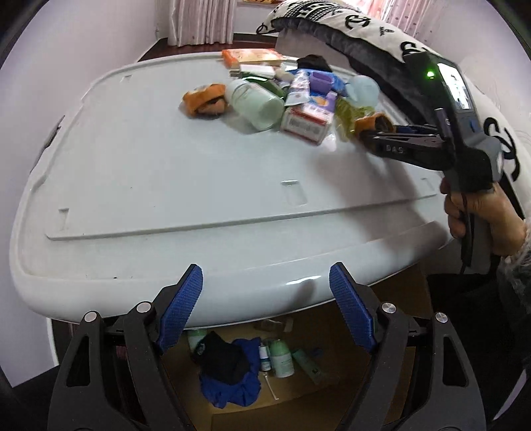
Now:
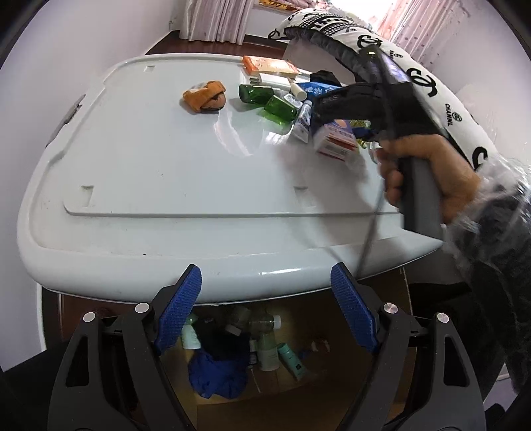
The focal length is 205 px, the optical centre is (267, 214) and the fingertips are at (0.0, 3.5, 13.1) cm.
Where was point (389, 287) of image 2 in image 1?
[405, 282]
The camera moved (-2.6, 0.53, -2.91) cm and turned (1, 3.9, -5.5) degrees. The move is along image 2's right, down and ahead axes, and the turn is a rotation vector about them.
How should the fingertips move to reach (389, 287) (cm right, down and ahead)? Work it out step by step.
In image 1: (405, 282)
Lens distortion: too large to triangulate
Depth ≈ 27.8 cm
Right of the camera ≈ 20.0 cm
Down from the camera ≈ 11.9 cm
Offset = (right, down, depth) − fingertips = (20.0, 11.9, 27.8) − (0.0, 3.5, 13.1) = (20.0, 8.4, 14.7) cm
Between the fingers? no
